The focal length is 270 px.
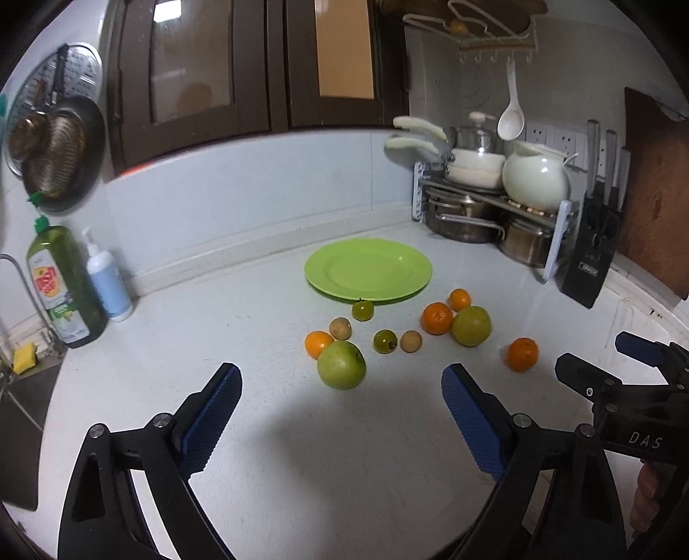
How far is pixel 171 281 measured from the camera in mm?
471

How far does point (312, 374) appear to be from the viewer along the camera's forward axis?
0.950 feet

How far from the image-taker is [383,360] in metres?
0.30

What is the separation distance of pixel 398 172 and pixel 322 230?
0.26 meters

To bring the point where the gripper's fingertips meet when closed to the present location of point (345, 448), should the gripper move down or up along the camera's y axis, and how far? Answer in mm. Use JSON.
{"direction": "down", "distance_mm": 107}

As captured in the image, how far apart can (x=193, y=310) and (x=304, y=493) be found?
0.34 meters

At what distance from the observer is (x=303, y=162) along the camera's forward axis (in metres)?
0.51

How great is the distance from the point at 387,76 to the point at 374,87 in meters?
0.05

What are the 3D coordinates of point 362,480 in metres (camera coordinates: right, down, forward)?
(0.018, 0.160, 0.183)

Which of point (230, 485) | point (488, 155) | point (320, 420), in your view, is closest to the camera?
point (230, 485)

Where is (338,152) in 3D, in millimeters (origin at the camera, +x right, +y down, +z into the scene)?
(-6, -313, 537)

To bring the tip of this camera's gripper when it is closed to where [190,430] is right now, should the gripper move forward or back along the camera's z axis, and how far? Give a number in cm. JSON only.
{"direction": "back", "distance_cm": 6.7}

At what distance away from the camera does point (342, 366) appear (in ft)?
0.82

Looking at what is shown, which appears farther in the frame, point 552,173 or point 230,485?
point 552,173

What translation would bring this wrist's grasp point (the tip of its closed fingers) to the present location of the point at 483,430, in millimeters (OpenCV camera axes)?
(46, 10, -62)

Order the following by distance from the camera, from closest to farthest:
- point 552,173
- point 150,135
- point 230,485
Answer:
point 230,485
point 552,173
point 150,135

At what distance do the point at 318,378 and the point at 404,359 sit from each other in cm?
10.3

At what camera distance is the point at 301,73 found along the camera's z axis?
0.45 metres

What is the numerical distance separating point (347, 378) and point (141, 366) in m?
0.30

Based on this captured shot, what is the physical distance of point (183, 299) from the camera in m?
0.43

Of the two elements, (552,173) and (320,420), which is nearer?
(320,420)

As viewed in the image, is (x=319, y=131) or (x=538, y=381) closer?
(x=538, y=381)

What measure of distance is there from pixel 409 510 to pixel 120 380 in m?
0.39

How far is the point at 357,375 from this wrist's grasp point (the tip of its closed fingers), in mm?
133

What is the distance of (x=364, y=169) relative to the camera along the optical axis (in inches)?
23.17

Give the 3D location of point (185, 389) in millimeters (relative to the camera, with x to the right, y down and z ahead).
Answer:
(-188, 118, 265)

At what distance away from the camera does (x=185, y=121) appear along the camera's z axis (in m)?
0.40
